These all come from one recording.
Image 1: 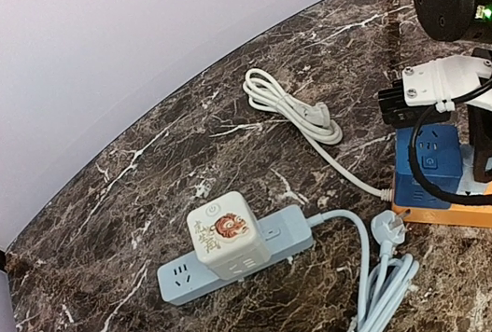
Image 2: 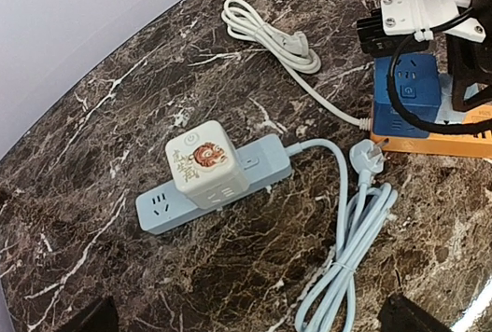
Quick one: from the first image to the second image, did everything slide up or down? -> up
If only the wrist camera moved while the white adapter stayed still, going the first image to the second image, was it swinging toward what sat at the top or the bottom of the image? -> the bottom
